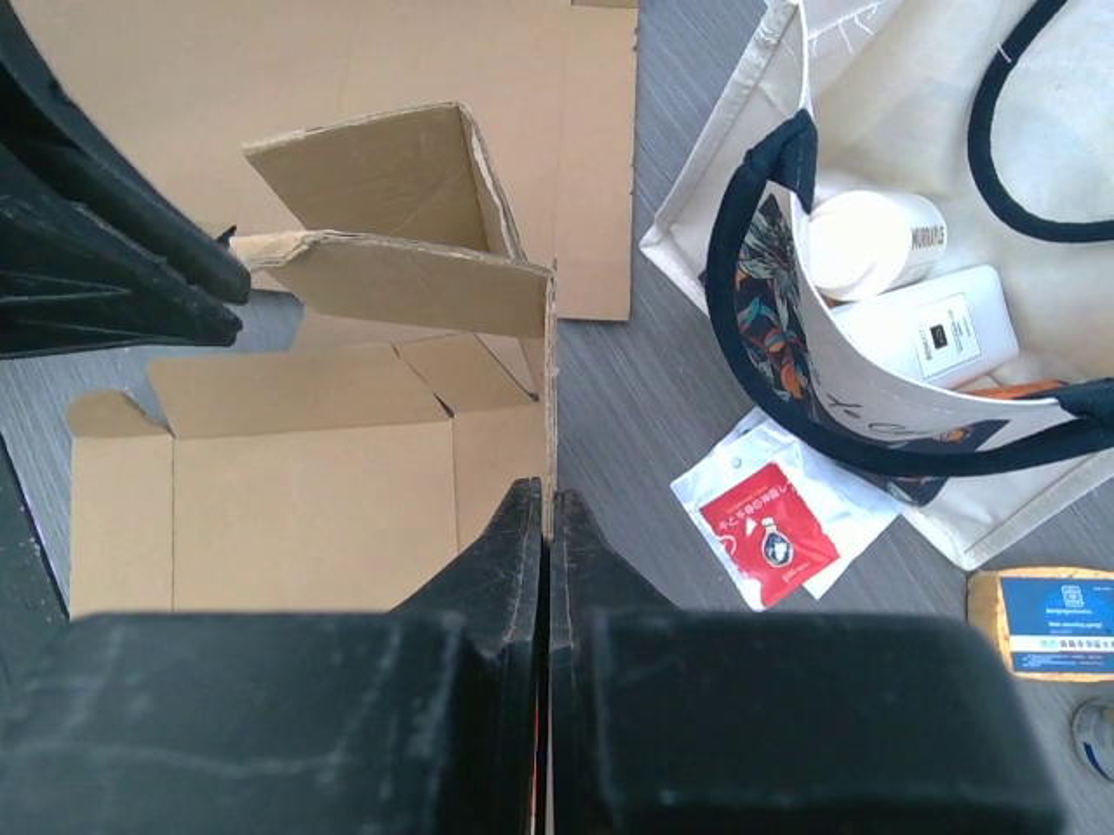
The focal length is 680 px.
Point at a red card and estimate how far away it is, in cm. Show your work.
Position in the image: (763, 522)
Edges: (736, 485), (803, 580)
Span in the image = √((803 - 736)² + (580 - 485)²) = 116 px
Real span ≈ 7.8 cm
Depth = focal length · real span / span in the image = 680 · 7.8 / 116 = 45.7 cm
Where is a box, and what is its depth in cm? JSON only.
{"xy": [319, 479], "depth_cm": 38.9}
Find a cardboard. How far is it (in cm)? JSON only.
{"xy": [206, 73], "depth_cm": 54.3}
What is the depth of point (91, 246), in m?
0.20
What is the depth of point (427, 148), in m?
0.17
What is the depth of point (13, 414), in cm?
45.4
